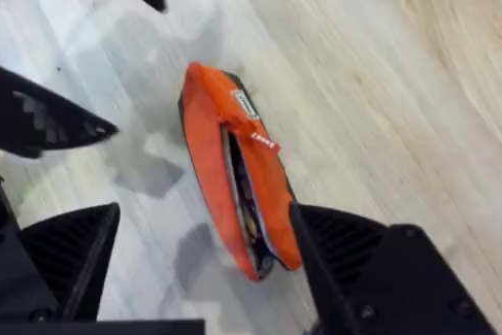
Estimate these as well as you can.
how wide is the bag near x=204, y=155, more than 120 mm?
No
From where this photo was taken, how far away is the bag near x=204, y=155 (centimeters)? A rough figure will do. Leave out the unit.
37
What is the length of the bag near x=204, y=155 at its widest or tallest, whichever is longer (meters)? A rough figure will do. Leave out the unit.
0.22
